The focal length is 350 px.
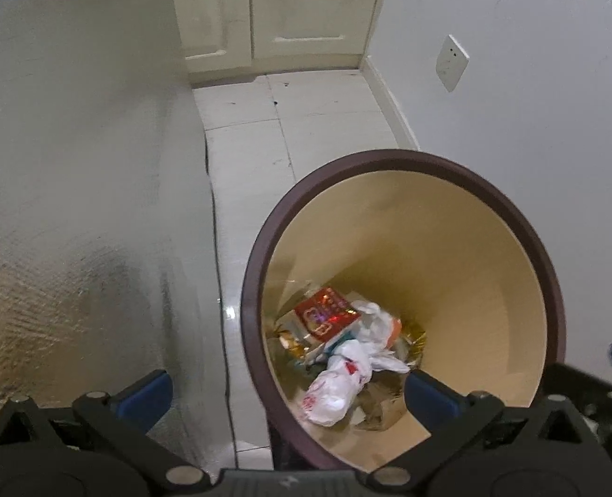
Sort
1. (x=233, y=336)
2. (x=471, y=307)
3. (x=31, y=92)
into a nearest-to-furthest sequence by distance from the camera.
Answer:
(x=31, y=92) → (x=471, y=307) → (x=233, y=336)

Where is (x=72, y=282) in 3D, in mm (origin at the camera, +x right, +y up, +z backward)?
(-125, -15, -159)

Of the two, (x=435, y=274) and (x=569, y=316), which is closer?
(x=435, y=274)

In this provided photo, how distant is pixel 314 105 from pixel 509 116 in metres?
0.584

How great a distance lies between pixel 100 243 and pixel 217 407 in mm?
372

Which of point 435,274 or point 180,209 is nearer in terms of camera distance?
point 435,274

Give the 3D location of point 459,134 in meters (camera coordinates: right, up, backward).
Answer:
(0.327, 0.251, -0.676)

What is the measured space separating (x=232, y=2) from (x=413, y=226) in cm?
77.6

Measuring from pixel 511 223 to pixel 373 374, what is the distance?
0.239 metres

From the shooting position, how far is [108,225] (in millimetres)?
221

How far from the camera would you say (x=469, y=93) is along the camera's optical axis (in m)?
0.610

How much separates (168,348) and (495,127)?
639 mm

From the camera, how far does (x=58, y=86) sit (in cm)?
15.8

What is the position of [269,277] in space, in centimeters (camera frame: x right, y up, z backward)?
(-2.4, -1.9, -23.0)

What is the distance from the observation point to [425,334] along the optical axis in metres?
0.425

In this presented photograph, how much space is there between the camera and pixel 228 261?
2.471 feet

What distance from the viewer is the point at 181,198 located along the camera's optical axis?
48.3 cm

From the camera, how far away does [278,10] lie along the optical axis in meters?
0.788

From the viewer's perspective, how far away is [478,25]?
1.671 feet

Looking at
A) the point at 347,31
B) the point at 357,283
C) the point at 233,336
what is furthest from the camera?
the point at 347,31

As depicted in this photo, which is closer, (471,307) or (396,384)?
(471,307)

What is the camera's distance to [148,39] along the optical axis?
1.268ft

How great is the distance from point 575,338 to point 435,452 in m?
0.557
